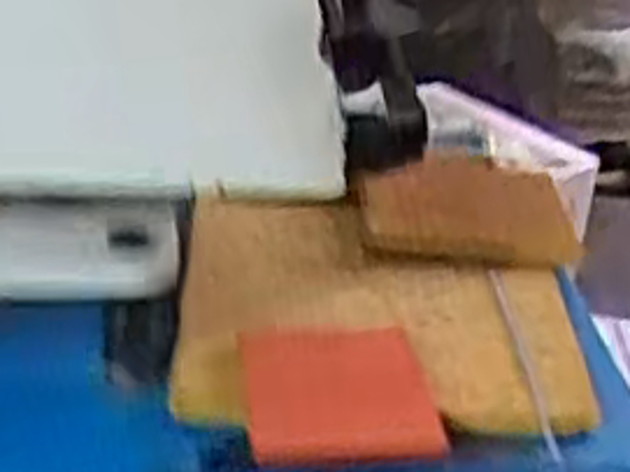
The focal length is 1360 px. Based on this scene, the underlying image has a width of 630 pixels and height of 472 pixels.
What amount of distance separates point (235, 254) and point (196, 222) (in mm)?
27

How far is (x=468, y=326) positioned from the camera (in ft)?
2.091

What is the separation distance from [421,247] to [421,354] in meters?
0.092

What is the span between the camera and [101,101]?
2.171 feet

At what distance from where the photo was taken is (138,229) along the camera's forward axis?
575 millimetres

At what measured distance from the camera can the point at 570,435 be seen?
572mm

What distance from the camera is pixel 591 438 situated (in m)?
0.574

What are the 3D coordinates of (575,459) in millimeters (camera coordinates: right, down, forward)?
(109, 93, 560)

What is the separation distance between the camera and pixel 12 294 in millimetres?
544

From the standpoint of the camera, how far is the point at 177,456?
1.792 ft

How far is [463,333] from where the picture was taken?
631 millimetres

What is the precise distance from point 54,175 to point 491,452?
0.872 ft

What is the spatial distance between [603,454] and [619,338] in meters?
1.156

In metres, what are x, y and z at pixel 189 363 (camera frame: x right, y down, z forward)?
(-0.054, 0.055, 0.596)

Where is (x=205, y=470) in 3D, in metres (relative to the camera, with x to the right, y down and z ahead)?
(-0.043, 0.092, 0.539)

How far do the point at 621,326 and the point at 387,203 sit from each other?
110.6 centimetres

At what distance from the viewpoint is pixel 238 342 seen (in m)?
0.613
